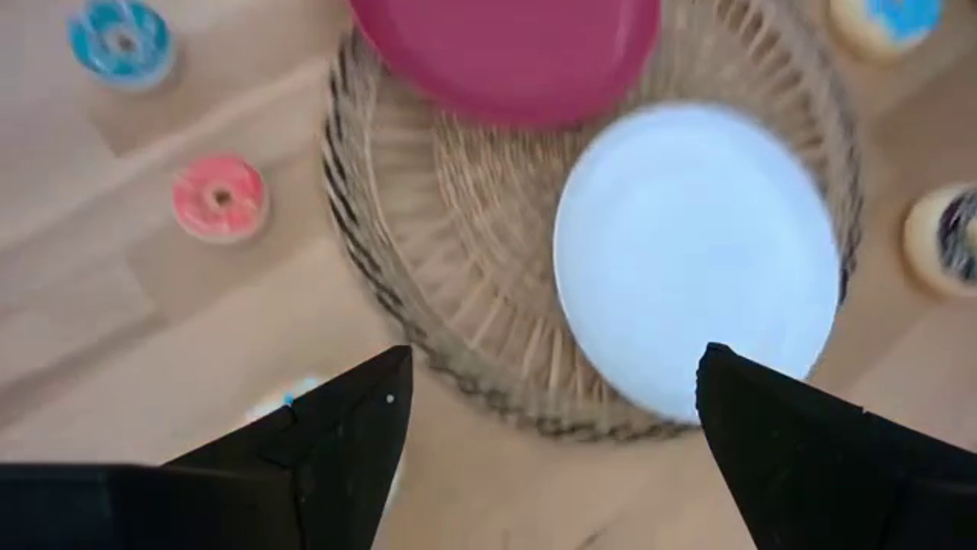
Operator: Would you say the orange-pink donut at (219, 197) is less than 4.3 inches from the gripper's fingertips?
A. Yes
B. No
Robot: B.
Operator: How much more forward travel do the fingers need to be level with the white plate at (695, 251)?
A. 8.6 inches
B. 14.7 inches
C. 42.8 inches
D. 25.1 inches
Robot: A.
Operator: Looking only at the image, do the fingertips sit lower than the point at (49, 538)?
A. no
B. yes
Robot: A.
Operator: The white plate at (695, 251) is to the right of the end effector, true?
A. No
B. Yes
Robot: B.
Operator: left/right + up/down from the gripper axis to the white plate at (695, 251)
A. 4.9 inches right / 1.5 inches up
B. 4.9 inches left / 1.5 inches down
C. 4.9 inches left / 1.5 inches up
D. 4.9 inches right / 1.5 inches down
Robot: D.
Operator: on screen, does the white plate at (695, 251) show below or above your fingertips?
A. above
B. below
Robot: A.
